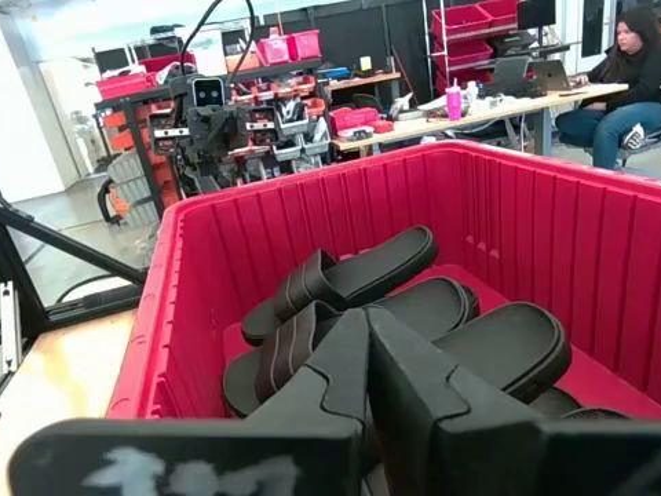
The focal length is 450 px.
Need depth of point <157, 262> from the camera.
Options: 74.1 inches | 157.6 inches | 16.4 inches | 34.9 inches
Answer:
16.4 inches
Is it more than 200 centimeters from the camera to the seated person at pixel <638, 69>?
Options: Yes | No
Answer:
Yes
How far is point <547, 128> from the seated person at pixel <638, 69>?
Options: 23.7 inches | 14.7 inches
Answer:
23.7 inches
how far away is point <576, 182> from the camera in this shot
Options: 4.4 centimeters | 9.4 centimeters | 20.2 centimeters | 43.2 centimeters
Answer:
43.2 centimeters
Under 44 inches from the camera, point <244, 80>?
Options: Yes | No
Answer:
No
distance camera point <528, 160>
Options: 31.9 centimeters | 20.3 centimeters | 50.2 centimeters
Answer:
50.2 centimeters
